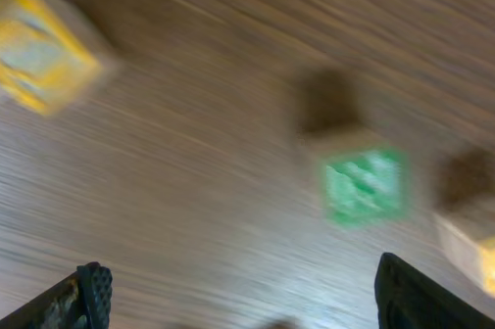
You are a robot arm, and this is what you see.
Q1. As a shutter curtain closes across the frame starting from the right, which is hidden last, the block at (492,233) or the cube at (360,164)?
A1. the cube

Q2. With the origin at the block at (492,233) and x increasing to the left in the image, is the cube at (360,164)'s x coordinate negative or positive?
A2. positive

